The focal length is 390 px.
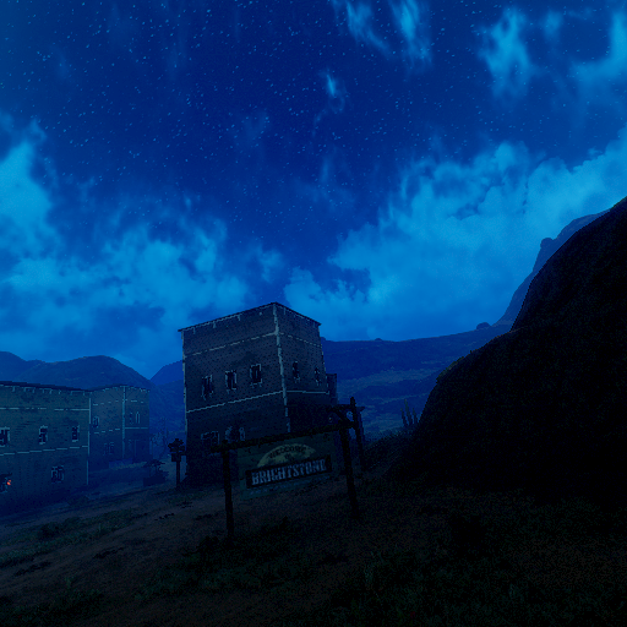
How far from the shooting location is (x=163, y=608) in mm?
6391

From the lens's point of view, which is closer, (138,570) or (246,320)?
(138,570)

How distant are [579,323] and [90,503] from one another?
35.0 meters

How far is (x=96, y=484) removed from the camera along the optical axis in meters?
50.8

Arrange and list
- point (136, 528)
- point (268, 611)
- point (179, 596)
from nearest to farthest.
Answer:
point (268, 611) → point (179, 596) → point (136, 528)

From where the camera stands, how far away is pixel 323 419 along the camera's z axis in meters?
31.2

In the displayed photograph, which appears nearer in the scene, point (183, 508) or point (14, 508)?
point (183, 508)

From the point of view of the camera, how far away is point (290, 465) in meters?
9.71

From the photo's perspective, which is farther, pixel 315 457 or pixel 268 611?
pixel 315 457

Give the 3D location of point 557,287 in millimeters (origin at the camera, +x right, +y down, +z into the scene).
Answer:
(7547, -800, 11628)

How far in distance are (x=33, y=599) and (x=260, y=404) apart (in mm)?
18690

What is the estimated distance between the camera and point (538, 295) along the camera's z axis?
1317cm

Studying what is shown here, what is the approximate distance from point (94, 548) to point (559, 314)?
14594mm

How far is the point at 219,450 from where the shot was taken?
31.6 ft

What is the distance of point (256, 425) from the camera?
87.6 ft

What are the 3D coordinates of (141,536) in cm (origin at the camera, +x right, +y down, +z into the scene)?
(-520, 679, 1272)

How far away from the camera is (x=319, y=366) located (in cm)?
3301

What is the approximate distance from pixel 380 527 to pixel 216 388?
21.9 m

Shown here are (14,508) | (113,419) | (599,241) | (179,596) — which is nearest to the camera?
(179,596)

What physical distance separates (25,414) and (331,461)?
41858 millimetres

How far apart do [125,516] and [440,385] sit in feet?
51.0

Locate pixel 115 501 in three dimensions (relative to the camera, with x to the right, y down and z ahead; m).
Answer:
(-13.70, 13.06, 29.06)

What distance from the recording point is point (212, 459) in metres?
27.5
